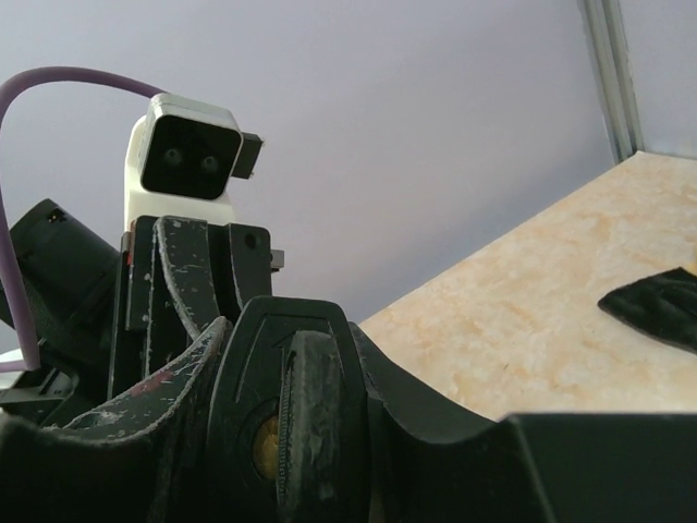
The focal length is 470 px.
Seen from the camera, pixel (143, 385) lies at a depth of 8.9 centimetres.
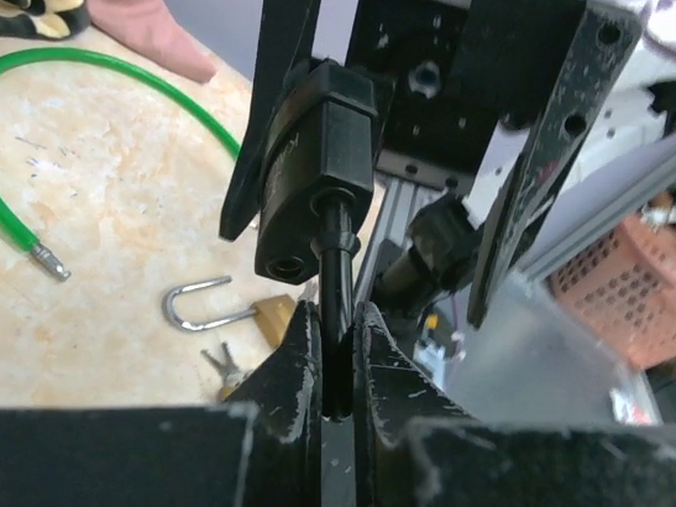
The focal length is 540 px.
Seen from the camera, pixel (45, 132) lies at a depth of 47.3 centimetres.
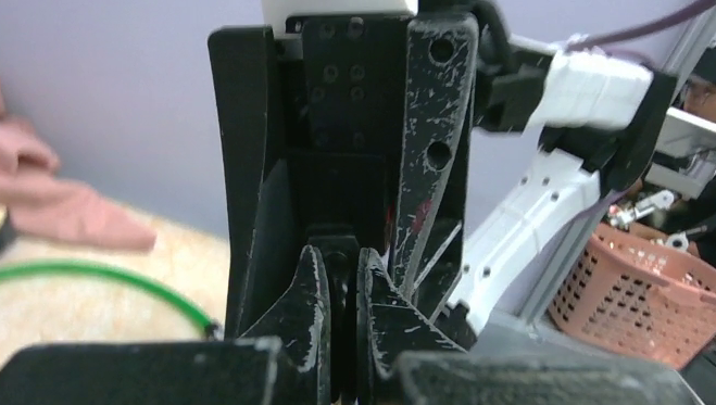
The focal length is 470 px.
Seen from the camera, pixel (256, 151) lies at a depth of 15.9 centimetres.
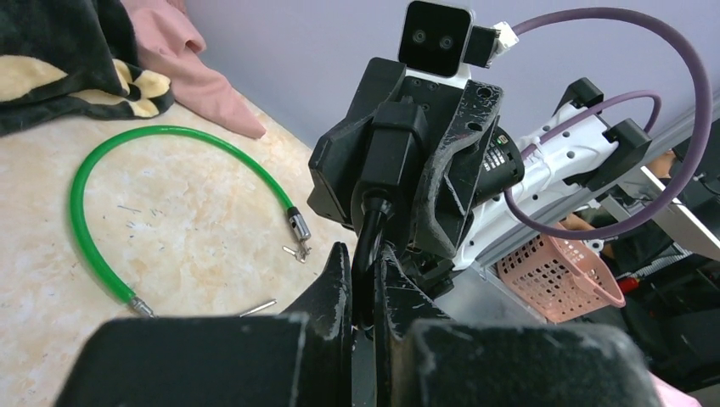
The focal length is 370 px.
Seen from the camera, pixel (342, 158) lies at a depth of 14.9 centimetres.
